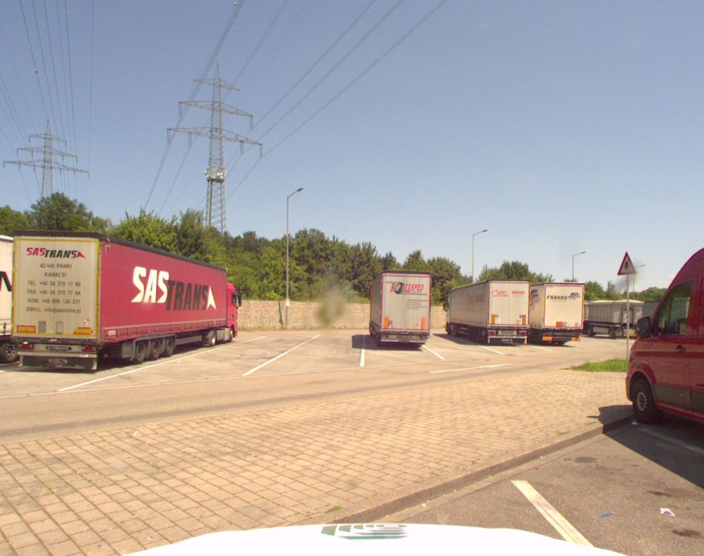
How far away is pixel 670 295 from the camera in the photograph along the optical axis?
7252 millimetres

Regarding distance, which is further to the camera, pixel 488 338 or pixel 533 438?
pixel 488 338

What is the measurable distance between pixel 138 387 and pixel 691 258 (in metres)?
11.9

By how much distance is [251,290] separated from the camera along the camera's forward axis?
49124 millimetres

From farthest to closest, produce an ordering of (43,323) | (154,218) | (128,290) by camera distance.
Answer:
(154,218) → (128,290) → (43,323)

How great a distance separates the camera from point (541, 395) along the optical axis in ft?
32.7

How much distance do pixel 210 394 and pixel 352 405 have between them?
4015 mm

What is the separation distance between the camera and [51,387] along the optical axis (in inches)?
501

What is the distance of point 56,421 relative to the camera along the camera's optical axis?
7908 mm

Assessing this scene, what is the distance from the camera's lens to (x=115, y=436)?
248 inches

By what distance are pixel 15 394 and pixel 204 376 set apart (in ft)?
16.0

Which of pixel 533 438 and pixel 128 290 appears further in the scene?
pixel 128 290

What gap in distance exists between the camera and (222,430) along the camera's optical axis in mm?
6719

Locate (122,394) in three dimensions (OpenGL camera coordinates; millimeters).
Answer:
(-5039, -2546, -11465)

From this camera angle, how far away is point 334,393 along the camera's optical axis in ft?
36.4

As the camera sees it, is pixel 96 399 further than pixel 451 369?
No

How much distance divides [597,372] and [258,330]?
1383 inches

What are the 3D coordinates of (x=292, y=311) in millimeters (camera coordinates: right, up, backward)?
(-5573, -3228, -49657)

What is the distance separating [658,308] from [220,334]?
22845 millimetres

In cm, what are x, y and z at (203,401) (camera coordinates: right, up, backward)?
(-284, -236, -996)

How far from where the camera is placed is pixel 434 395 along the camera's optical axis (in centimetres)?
994

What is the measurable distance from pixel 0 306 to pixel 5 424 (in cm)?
1075

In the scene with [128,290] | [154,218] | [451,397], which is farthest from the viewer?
[154,218]
